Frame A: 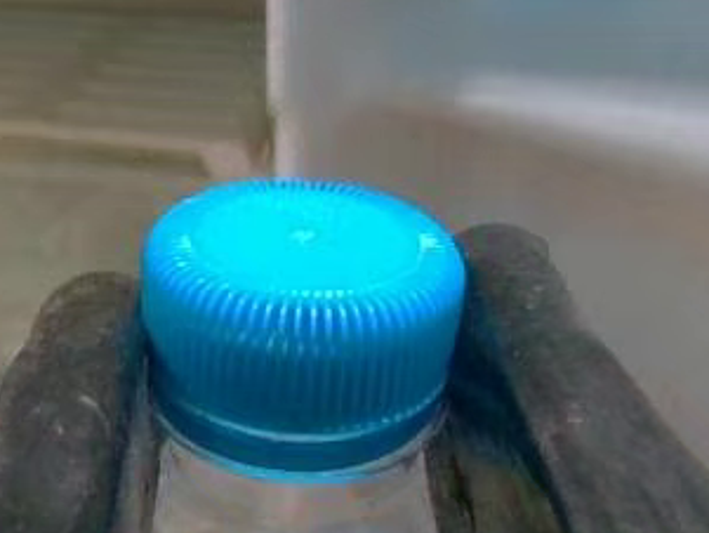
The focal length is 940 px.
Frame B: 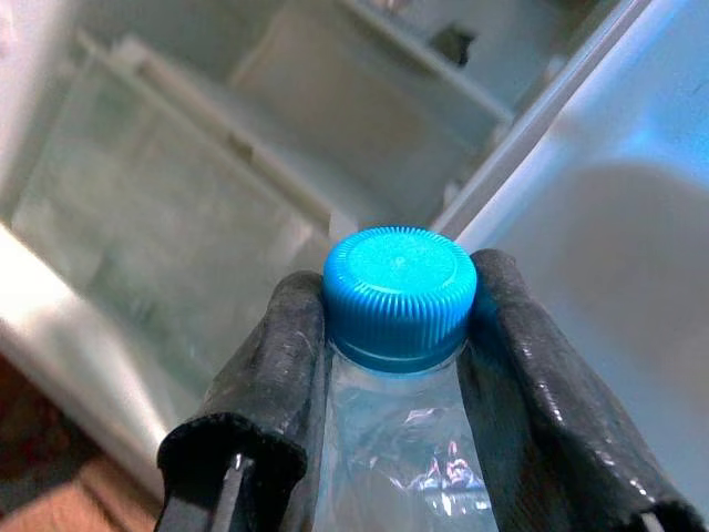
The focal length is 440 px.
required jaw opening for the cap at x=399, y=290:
0.03 metres
